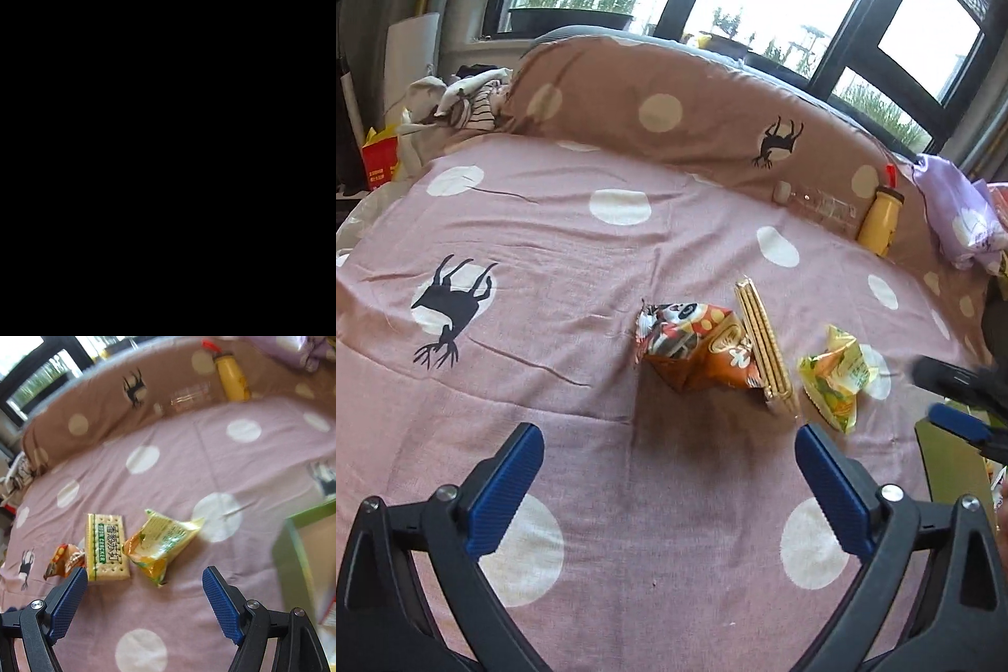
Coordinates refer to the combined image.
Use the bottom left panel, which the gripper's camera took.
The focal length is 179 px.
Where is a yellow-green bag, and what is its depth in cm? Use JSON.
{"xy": [162, 542], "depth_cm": 20.3}
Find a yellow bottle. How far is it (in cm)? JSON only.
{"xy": [232, 380], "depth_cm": 28.9}
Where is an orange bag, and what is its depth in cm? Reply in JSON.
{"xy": [65, 560], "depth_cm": 23.1}
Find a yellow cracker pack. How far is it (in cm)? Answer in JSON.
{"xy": [107, 547], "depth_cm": 23.4}
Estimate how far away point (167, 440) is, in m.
0.330
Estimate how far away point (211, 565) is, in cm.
18.9
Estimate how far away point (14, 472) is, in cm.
52.2
